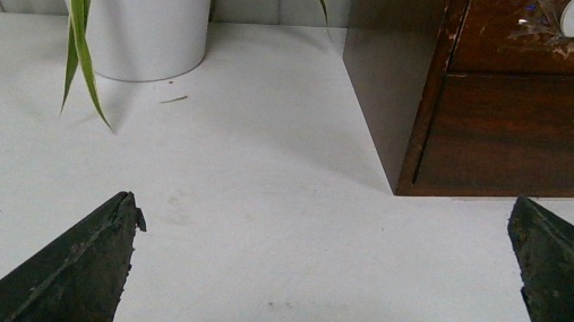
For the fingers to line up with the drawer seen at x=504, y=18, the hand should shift 13 cm to the right.
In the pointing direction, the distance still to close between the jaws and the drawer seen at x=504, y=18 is 19 cm.
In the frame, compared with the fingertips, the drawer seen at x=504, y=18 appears higher.
